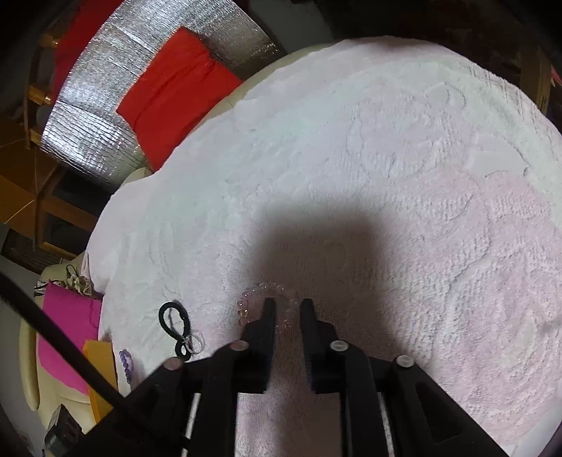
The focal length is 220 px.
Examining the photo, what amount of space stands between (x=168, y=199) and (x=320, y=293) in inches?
12.11

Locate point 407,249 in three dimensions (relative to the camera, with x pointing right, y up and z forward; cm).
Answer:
(6.8, -0.1, 10.7)

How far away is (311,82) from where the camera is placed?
209mm

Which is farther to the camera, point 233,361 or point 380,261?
point 380,261

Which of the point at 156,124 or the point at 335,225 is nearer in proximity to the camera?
the point at 335,225

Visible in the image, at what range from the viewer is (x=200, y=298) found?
0.185 meters

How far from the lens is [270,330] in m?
0.091

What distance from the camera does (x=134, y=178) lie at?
54.3 cm

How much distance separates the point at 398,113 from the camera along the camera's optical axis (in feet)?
0.439

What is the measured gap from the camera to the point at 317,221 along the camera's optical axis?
0.481 ft

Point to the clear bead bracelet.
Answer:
[246,302]

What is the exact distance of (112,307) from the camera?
0.386 meters

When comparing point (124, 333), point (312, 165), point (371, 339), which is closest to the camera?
point (371, 339)

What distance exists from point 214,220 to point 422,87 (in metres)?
0.246

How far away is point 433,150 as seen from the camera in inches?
4.34

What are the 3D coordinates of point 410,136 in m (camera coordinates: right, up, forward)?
(0.092, 0.082, 0.123)

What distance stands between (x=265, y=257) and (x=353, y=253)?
0.066 m

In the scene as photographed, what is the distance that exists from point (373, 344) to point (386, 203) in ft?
0.274
